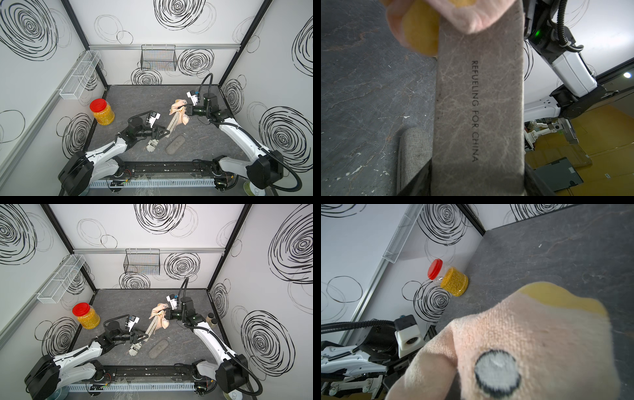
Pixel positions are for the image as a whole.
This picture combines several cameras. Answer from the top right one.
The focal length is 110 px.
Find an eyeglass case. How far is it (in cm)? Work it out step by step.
Pixel: (478, 110)
Opposite edges: (435, 99), (523, 98)
Size in the image = sqrt((523 - 435)**2 + (99 - 98)**2) = 88 px
Physical size ~ 6.2 cm
Depth = focal length * physical size / size in the image = 110 * 6.2 / 88 = 7.8 cm
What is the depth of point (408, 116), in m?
0.291
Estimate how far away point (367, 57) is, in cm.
27.7
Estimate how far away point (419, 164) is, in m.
0.221
